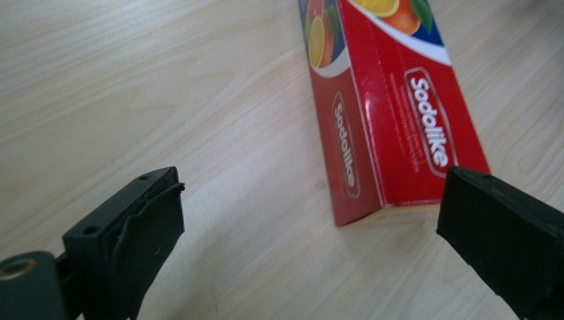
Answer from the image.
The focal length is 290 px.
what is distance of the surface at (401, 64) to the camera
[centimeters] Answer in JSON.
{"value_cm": 13.3}
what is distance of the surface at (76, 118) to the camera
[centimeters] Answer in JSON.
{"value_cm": 15.3}
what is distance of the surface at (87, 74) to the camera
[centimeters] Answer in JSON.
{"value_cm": 16.3}
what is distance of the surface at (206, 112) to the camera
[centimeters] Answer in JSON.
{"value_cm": 16.5}
